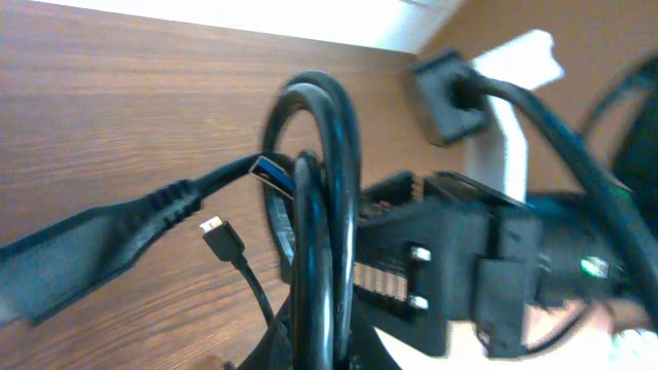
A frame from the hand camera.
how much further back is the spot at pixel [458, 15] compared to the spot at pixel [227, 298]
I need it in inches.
22.0 inches.
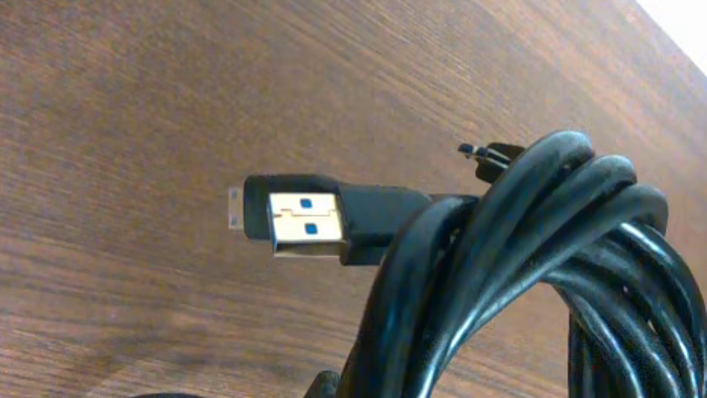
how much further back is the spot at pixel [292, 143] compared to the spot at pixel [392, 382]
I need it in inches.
7.3 inches.
